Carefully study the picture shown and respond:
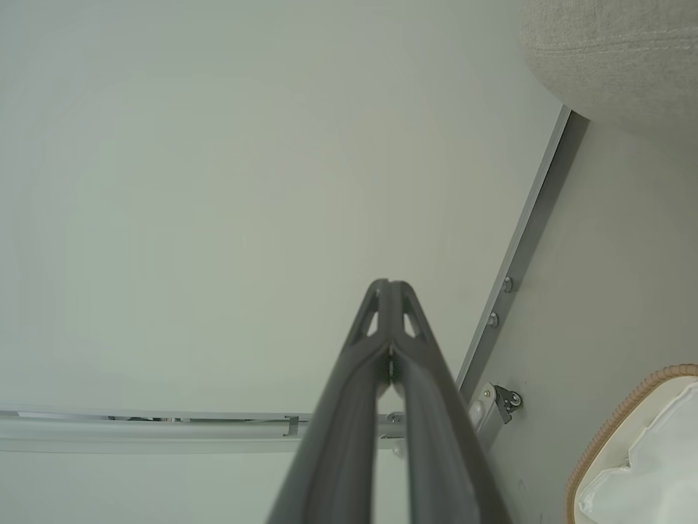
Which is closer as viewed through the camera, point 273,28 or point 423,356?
point 423,356

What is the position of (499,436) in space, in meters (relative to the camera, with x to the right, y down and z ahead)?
(0.353, 0.410, 0.806)

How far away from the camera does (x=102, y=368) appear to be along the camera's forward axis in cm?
78.2

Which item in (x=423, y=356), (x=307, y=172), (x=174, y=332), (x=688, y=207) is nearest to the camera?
(x=423, y=356)

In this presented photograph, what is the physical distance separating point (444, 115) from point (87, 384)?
2.994 feet

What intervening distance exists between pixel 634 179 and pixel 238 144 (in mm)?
629

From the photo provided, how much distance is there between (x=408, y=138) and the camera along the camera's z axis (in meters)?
0.60

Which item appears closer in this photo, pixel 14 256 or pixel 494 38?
pixel 494 38

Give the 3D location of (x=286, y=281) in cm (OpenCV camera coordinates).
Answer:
(-12.2, 3.9, 71.6)

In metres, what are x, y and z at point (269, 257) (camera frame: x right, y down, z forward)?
(-0.148, -0.009, 0.688)

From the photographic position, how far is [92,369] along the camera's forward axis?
78.2 centimetres

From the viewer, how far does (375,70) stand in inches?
21.61

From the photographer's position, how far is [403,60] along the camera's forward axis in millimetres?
543

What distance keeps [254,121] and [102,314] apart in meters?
0.48

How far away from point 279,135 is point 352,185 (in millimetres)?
146

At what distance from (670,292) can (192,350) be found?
84.6cm

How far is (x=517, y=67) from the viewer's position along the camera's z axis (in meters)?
0.55

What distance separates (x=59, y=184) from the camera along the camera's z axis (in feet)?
1.94

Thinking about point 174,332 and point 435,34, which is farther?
point 174,332

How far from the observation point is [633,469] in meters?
0.36

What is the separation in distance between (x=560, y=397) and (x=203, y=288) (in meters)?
0.70

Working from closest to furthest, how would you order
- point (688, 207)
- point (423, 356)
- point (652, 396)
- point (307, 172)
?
point (423, 356), point (652, 396), point (688, 207), point (307, 172)

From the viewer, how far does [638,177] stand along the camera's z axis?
1.646ft
